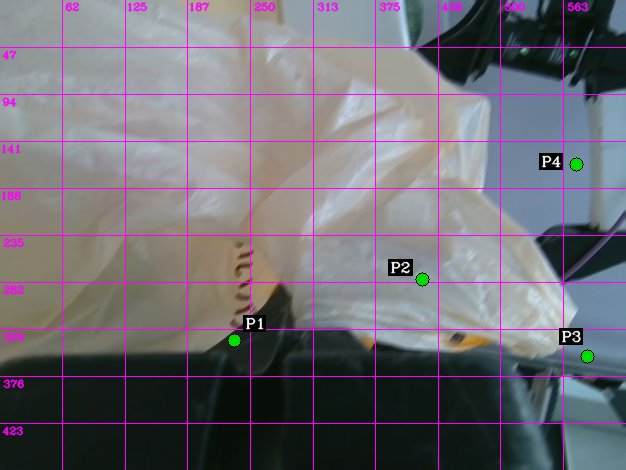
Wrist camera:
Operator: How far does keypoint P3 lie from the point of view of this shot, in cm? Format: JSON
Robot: {"answer_cm": 74.8}
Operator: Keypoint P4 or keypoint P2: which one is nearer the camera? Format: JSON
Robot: {"answer": "keypoint P2"}
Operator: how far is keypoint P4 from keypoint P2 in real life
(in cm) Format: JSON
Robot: {"answer_cm": 72.6}
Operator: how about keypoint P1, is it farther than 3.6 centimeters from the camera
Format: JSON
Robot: {"answer": true}
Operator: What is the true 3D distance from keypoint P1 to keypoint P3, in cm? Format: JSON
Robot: {"answer_cm": 91.7}
